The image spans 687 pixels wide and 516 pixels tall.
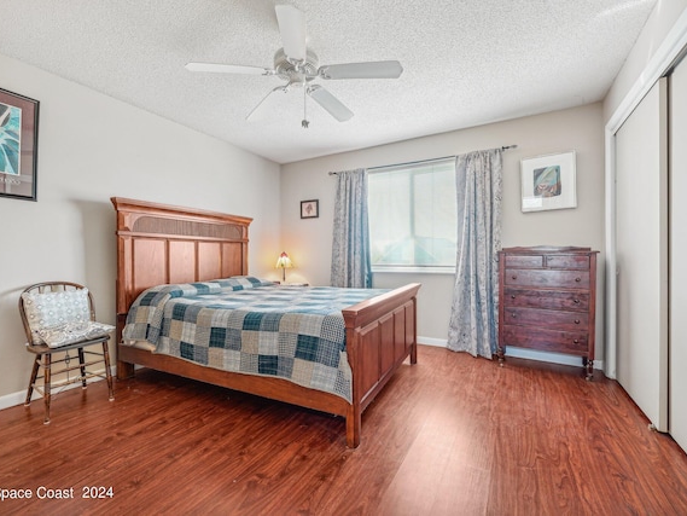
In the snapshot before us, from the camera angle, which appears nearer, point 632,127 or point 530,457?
point 530,457

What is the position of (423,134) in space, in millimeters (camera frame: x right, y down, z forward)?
(973, -1522, 4034)

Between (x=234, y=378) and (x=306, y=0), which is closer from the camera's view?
(x=306, y=0)

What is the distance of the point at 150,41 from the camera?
2196mm

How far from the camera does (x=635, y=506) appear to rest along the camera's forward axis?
4.79 ft

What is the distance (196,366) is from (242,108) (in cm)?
247

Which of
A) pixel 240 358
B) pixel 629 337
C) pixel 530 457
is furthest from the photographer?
pixel 629 337

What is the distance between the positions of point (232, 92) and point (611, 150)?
3.48 meters

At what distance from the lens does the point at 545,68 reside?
2655 mm

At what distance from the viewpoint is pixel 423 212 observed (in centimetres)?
416

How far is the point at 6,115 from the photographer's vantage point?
2.29m

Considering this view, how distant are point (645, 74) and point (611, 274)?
1642mm

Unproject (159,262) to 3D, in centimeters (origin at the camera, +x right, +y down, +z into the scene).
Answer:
(-185, 5, 316)

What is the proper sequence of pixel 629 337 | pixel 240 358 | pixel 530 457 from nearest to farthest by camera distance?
pixel 530 457, pixel 240 358, pixel 629 337

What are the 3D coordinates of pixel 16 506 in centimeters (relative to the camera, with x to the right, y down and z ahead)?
(-146, 111, 137)

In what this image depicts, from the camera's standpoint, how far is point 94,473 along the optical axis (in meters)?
1.60

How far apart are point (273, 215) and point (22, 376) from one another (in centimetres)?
339

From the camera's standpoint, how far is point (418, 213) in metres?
4.19

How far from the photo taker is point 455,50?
238 centimetres

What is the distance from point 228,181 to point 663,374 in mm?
4455

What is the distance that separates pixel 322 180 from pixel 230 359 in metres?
3.23

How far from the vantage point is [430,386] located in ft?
9.14

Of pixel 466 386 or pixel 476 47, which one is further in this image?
pixel 466 386
